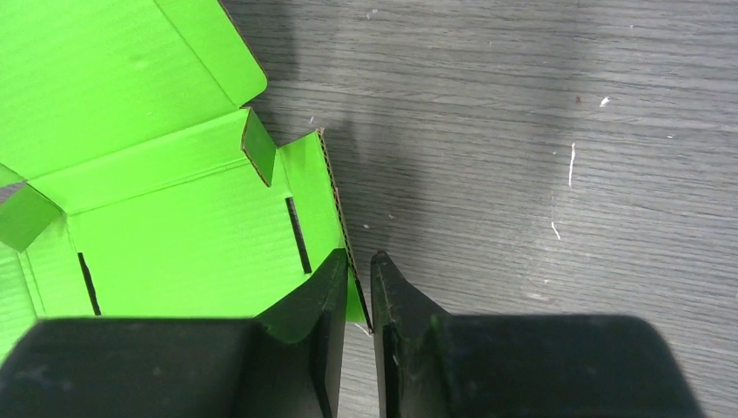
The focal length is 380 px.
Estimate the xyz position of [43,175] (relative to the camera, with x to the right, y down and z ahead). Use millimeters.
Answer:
(-146, -17, 170)

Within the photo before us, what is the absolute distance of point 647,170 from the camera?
0.14 metres

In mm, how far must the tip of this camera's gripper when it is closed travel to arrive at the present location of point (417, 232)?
30

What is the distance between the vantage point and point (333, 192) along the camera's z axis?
15.5 cm

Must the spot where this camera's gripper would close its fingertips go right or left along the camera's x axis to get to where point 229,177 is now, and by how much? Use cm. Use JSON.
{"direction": "left", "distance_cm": 5.7}

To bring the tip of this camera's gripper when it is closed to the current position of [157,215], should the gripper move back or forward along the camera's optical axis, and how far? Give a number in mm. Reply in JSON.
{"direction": "forward", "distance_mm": 28}

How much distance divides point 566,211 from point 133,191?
7.50 inches

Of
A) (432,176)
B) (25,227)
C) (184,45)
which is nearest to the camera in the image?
(184,45)

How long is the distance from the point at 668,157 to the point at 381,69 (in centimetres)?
11.3

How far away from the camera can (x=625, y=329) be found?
34 mm

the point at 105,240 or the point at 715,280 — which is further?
the point at 105,240

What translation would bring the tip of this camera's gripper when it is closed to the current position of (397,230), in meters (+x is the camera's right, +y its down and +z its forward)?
(0.017, -0.011, 0.014)

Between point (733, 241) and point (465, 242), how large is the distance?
0.320 feet

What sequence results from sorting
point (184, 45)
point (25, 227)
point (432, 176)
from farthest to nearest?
point (25, 227) > point (432, 176) > point (184, 45)

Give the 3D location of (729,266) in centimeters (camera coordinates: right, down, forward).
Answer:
(13.9, 2.0, 14.1)

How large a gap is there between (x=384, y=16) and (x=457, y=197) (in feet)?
0.25

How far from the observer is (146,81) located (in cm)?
14.0

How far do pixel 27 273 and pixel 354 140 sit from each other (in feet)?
0.61

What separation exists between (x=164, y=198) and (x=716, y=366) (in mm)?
246

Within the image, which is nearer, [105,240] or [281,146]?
[281,146]

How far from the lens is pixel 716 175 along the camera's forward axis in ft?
0.45

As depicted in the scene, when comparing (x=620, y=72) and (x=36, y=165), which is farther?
(x=36, y=165)

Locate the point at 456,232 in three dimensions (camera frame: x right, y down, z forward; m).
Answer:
(0.039, 0.008, 0.159)

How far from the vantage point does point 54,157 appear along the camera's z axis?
6.41 inches

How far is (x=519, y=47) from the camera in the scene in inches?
5.47

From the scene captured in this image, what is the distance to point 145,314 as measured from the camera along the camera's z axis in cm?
19.1

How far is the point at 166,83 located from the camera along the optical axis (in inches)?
5.56
